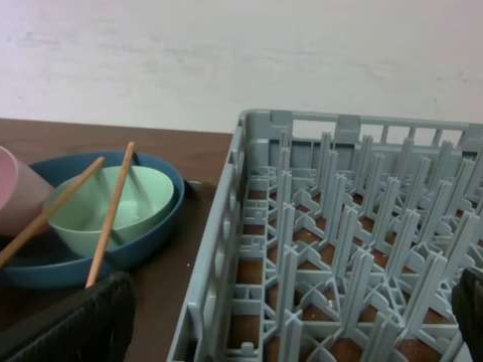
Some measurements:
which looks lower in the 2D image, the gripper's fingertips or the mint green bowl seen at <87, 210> The gripper's fingertips
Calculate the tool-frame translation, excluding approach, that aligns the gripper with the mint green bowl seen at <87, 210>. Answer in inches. left by 8.8; down by 4.2
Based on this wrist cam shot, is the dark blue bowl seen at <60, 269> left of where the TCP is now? Yes
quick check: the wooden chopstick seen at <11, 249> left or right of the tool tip left
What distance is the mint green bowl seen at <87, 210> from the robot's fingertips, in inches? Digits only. 13.5
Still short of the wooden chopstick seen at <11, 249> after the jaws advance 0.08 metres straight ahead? Yes
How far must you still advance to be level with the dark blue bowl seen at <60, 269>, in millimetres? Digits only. 128
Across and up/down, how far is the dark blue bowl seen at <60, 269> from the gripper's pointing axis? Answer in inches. left by 7.1; down by 3.9
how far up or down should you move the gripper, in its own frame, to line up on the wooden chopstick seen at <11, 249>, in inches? down by 3.2
